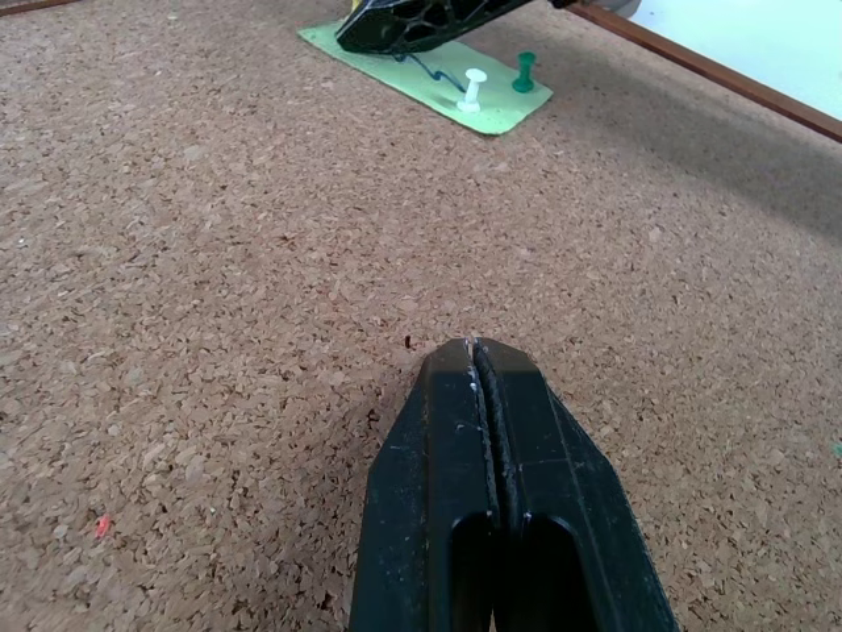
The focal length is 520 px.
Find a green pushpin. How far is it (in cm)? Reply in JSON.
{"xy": [525, 73], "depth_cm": 18.7}
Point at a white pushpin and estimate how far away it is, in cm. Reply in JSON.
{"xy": [470, 90], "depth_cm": 17.1}
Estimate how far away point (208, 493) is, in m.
0.086
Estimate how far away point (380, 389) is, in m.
0.104
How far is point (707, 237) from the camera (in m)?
0.160
